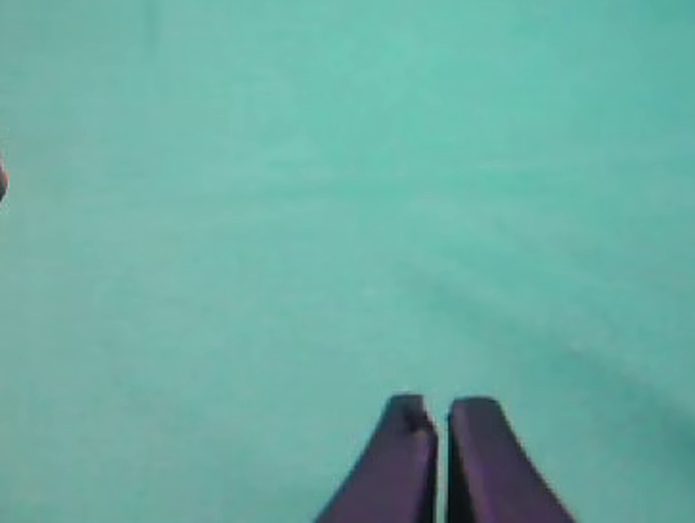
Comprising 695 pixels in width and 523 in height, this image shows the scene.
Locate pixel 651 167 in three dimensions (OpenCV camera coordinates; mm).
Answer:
(122, -37, 367)

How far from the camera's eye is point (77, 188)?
1.307 ft

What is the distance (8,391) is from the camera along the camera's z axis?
32.4 cm

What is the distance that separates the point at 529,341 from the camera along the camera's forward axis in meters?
0.311

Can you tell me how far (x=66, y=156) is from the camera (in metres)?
0.416

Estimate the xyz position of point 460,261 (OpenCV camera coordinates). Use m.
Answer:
(0.041, 0.000, 0.342)

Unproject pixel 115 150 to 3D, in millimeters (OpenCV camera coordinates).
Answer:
(-99, -48, 416)

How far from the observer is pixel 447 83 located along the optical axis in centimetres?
42.7

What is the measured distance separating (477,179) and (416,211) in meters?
0.031

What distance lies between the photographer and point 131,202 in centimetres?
38.8

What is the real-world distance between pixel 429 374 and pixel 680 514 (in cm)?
8.7

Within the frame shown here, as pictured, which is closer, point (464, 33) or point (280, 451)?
point (280, 451)

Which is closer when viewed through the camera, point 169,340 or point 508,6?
point 169,340

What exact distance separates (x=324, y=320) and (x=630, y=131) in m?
0.159

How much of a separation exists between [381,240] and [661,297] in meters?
0.104

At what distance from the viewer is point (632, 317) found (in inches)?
12.34

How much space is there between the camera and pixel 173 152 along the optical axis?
0.410 m

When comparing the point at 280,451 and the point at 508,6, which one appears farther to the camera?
the point at 508,6

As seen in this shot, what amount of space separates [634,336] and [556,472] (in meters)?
0.059

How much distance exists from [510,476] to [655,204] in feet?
0.921

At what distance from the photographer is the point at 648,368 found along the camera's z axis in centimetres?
29.7
